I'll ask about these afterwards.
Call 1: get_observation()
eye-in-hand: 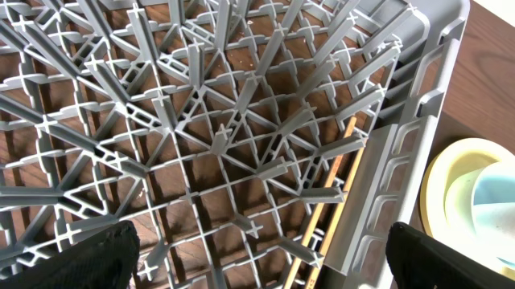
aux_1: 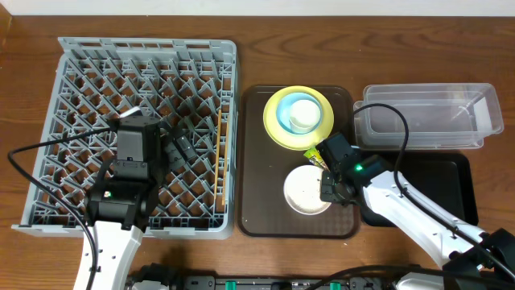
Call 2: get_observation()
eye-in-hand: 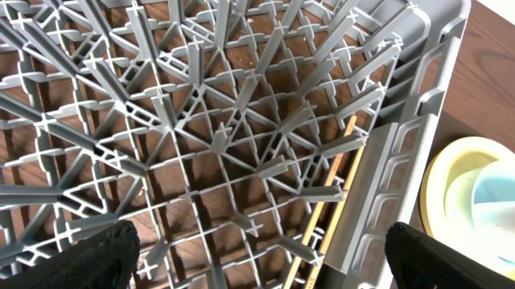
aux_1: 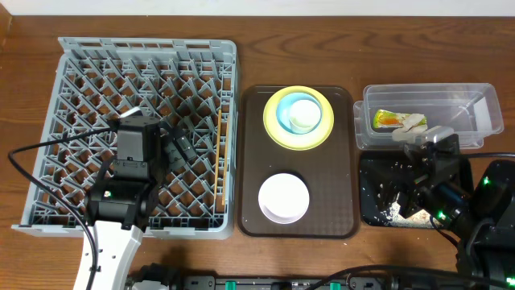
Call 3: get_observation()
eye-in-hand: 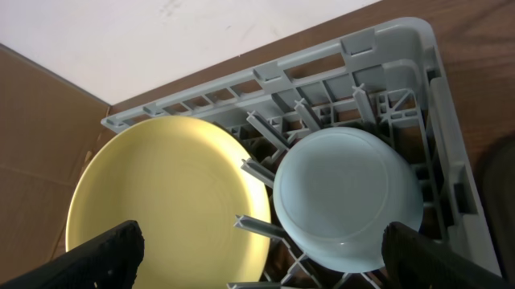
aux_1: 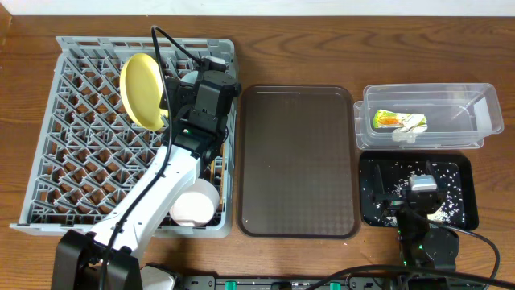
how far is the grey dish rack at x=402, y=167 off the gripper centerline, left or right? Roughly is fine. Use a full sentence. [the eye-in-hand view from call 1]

Measured sideways from the fingers, the position of the grey dish rack at x=402, y=167 is 5 in to the right.

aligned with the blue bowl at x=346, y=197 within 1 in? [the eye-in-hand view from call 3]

No.

